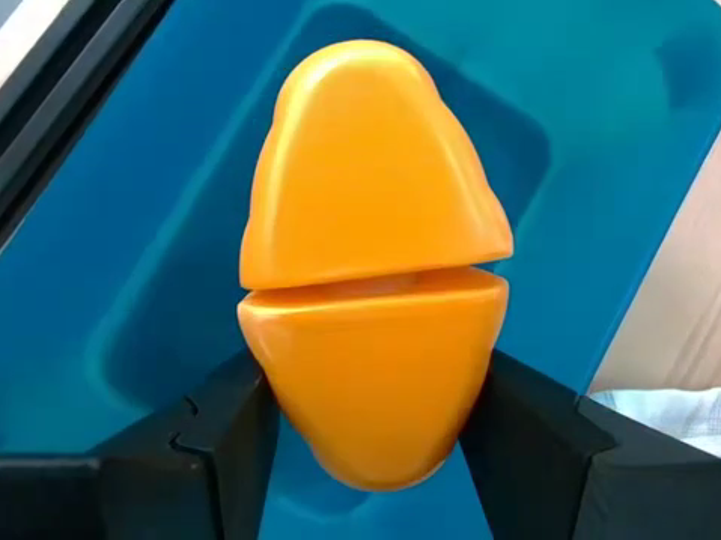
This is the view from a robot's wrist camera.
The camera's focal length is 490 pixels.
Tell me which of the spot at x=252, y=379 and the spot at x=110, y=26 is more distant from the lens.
the spot at x=110, y=26
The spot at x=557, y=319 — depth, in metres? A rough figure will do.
0.14 m
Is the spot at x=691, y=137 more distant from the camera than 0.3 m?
no
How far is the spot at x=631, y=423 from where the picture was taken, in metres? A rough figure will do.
0.07 m
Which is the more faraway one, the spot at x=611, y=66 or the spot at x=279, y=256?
the spot at x=611, y=66
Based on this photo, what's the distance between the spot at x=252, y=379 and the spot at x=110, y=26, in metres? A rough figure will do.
0.14 m
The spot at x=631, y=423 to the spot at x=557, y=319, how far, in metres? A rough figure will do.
0.07 m
